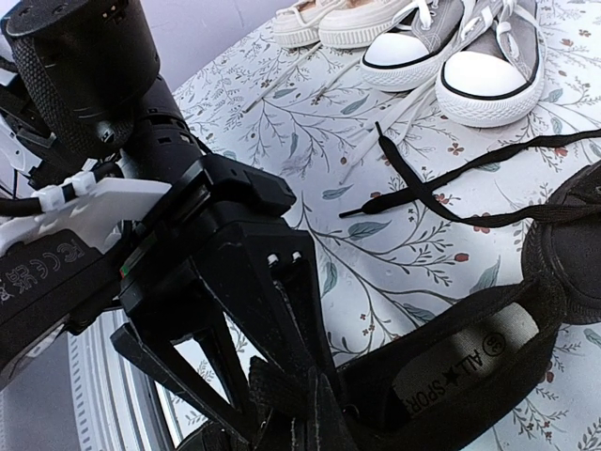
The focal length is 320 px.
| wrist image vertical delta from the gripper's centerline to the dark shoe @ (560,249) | Up 2.4 centimetres. |
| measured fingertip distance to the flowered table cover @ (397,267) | 13.0 centimetres. |
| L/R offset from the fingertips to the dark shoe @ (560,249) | Right 12.6 centimetres. |
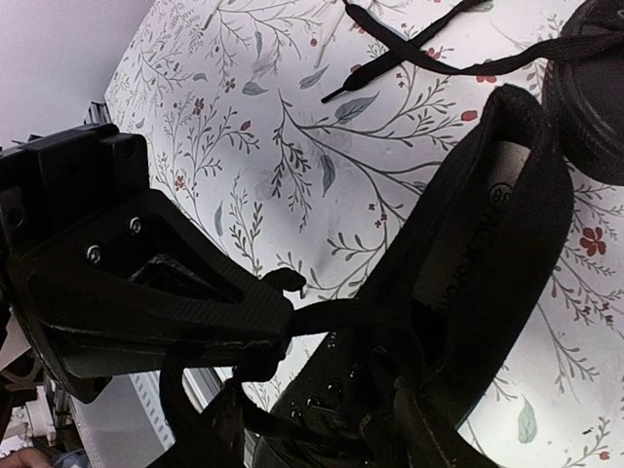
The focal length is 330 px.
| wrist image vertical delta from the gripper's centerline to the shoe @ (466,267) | Up 2.9 centimetres. |
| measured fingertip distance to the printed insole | 5.7 centimetres. |
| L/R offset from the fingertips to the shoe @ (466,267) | Right 5.3 centimetres. |
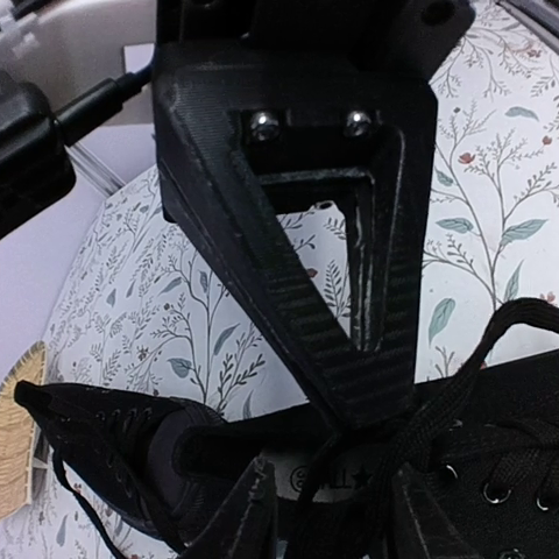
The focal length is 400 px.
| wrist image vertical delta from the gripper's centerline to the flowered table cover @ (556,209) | Up 3.6 centimetres. |
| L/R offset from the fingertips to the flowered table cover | Right 12.6 centimetres. |
